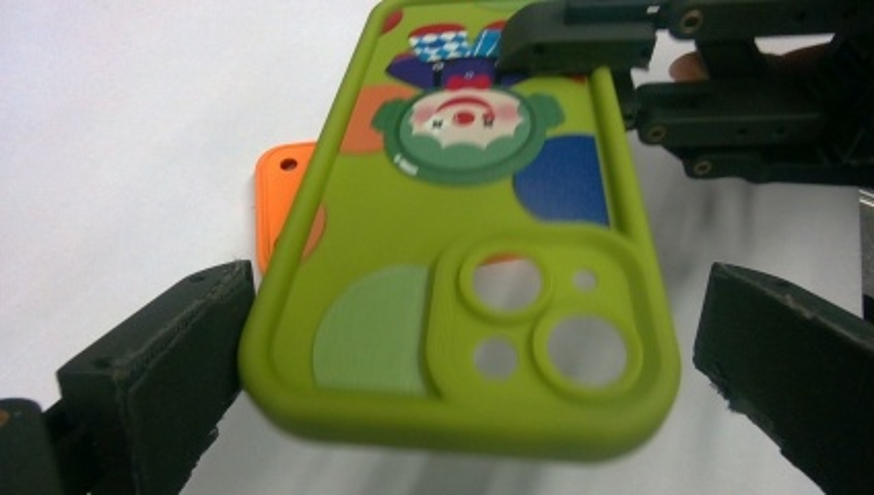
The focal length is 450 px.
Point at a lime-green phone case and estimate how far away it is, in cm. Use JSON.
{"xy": [468, 194], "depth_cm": 10.4}
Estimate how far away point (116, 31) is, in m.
0.259
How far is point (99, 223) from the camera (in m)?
0.188
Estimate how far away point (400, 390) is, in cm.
7.9
